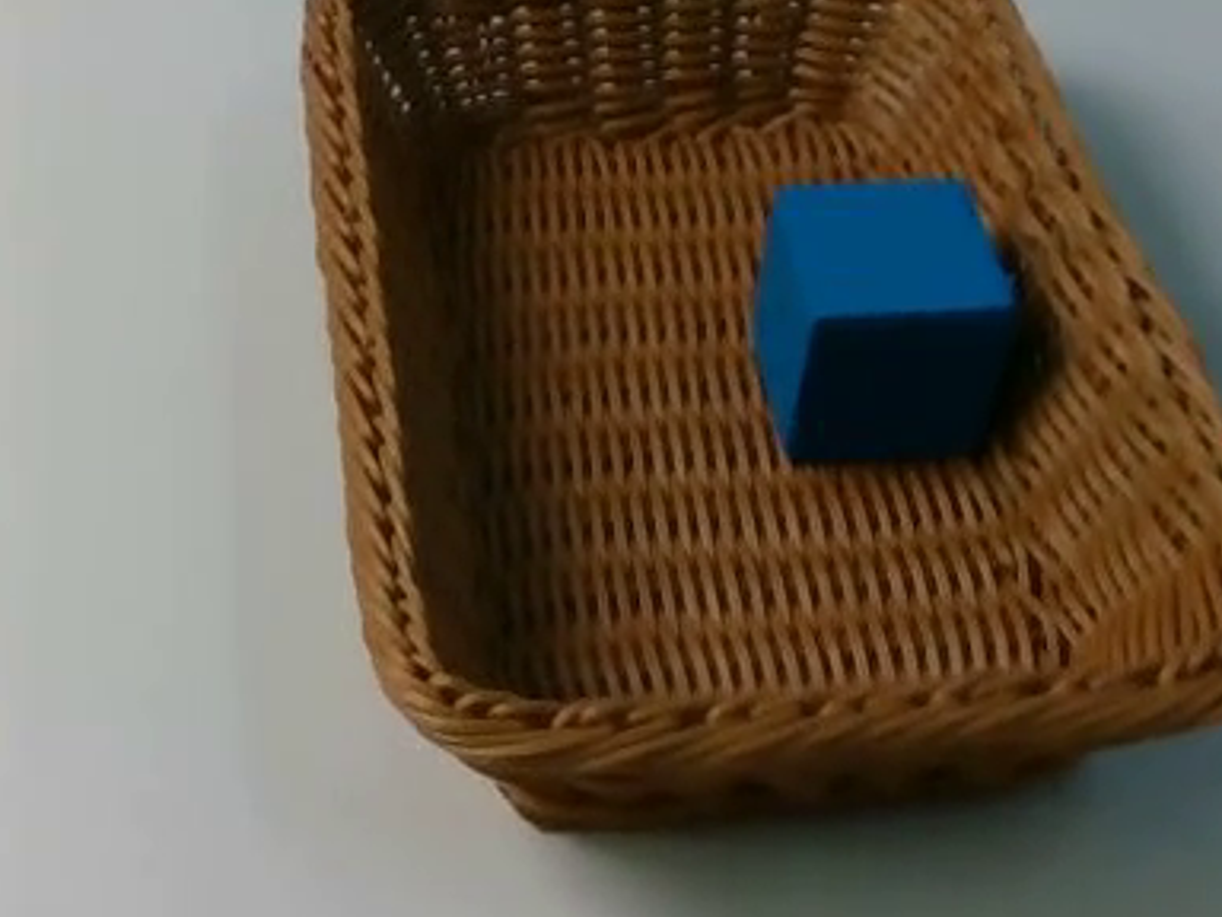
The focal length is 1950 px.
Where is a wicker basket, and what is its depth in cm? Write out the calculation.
Pixel: (415, 491)
Opposite edges: (339, 404), (1167, 307)
Apparent span = sqrt((1167 - 339)^2 + (404 - 307)^2) = 834 px
Real span ≈ 19.8 cm
Distance from the camera = focal length * real span / apparent span = 1950 * 19.8 / 834 = 46.3 cm
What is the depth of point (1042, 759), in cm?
46.3
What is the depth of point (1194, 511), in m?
0.435
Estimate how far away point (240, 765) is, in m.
0.473
